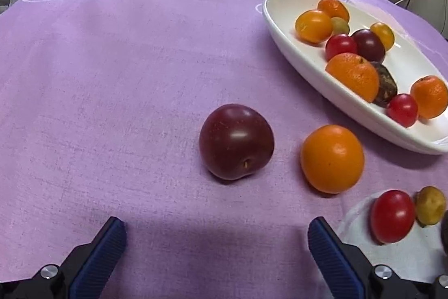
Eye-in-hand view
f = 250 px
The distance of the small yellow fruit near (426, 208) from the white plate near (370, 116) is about 7.9 centimetres.
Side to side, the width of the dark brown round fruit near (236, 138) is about 3.7 centimetres.
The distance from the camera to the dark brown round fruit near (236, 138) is 11.5 centimetres.
